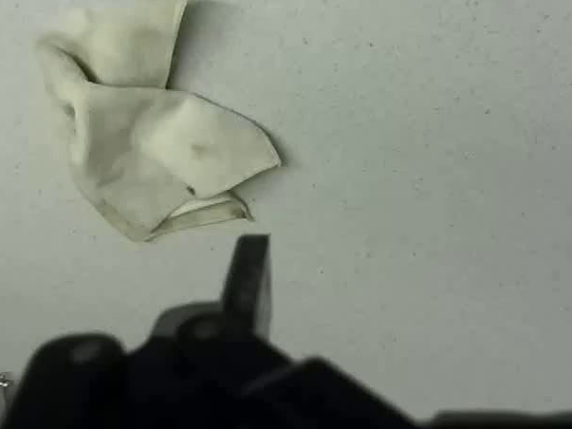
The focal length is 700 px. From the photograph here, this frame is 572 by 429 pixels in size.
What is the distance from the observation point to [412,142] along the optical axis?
1.767 ft

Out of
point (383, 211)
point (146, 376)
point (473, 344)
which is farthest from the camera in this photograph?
point (473, 344)

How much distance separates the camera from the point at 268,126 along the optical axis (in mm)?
556

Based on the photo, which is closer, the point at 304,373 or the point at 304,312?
the point at 304,373

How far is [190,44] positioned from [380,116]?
0.158 m

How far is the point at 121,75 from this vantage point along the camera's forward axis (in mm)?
521

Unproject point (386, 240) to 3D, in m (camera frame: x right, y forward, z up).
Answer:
(0.085, 0.584, -0.022)

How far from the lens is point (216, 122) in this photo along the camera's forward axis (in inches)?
21.59

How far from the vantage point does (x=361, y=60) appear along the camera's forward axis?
0.515m

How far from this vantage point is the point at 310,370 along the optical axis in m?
0.098

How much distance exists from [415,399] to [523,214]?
0.703 ft

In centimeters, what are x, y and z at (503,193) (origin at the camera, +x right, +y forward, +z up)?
(17.2, 54.4, 1.7)

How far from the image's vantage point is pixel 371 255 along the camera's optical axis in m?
0.593

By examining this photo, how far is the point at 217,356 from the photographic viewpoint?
111 millimetres

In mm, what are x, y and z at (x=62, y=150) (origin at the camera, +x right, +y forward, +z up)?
(-190, 600, 55)

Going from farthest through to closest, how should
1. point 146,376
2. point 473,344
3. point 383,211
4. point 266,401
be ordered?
point 473,344 > point 383,211 > point 146,376 > point 266,401

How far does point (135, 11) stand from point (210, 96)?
90mm

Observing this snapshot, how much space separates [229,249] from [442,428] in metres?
0.525

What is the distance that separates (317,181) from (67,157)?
0.215 metres

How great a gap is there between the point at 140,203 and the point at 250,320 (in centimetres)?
49.1

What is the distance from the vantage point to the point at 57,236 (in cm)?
64.3

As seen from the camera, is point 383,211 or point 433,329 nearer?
point 383,211

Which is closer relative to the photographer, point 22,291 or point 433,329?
point 433,329
